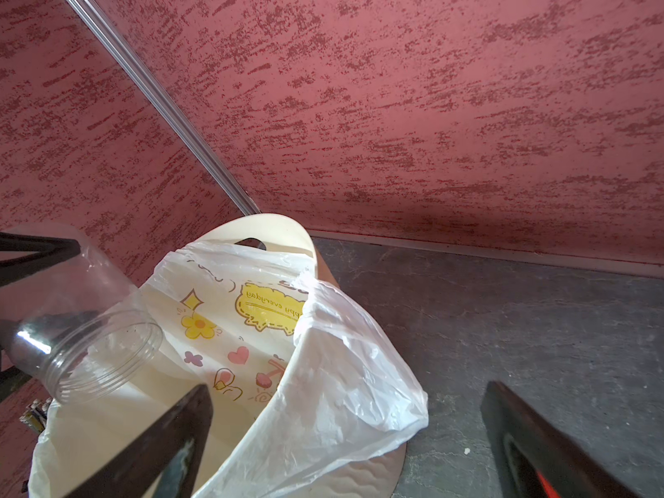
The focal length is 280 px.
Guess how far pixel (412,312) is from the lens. Roughly 49 centimeters from the viewpoint.
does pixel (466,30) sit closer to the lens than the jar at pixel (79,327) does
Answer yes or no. No.
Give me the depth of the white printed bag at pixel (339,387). Close to 19 centimeters.
